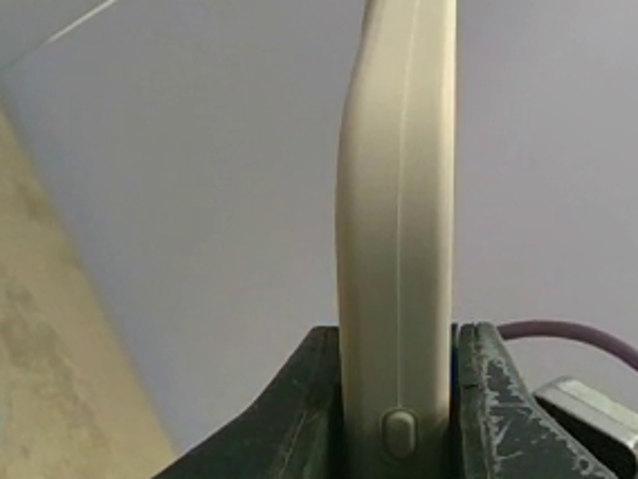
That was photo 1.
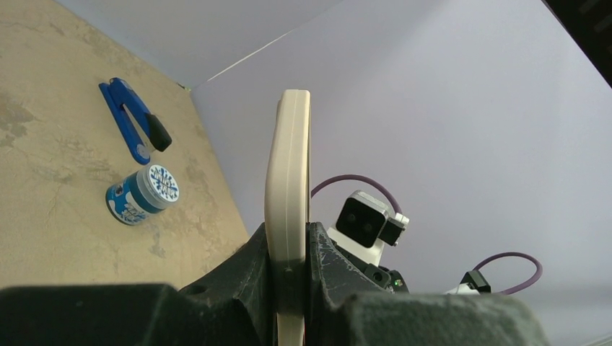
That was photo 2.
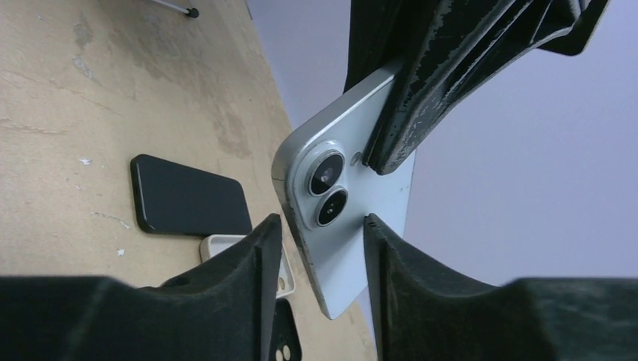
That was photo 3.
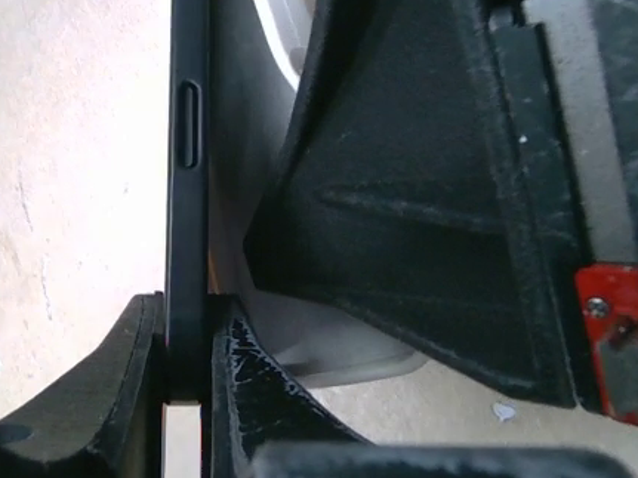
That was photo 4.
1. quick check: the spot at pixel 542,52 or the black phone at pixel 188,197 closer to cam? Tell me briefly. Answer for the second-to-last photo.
That's the black phone at pixel 188,197.
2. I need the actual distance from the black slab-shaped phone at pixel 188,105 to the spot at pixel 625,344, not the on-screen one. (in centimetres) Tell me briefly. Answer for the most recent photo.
It comes to 8.6 centimetres.
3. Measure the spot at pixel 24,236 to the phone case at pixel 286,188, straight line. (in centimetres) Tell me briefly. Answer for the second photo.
The distance is about 34.1 centimetres.
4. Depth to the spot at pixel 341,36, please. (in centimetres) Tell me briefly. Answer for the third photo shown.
About 69.0 centimetres.
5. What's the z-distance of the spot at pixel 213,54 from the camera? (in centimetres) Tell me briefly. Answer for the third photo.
Roughly 48.5 centimetres from the viewpoint.
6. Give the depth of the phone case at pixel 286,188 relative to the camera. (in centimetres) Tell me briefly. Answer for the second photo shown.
Its depth is about 9.2 centimetres.
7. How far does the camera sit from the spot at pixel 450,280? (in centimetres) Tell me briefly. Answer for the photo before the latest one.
Approximately 7.3 centimetres.
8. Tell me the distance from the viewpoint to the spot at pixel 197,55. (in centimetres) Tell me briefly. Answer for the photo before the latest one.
I'd estimate 44.3 centimetres.
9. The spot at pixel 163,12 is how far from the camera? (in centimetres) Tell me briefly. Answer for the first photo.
94.7 centimetres from the camera.
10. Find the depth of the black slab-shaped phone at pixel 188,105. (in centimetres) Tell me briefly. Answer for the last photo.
About 12.2 centimetres from the camera.
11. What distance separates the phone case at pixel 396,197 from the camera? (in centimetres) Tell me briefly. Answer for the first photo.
Looks like 9.8 centimetres.
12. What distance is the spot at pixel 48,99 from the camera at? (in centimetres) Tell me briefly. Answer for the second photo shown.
Around 40.2 centimetres.
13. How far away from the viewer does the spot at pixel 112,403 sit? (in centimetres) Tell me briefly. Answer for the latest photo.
The depth is 8.1 centimetres.
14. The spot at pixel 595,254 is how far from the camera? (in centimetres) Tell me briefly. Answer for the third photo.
56.0 centimetres.
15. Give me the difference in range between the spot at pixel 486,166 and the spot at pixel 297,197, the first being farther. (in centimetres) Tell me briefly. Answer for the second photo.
About 64.4 centimetres.
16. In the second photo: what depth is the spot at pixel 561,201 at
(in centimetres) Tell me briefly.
That's 69.4 centimetres.
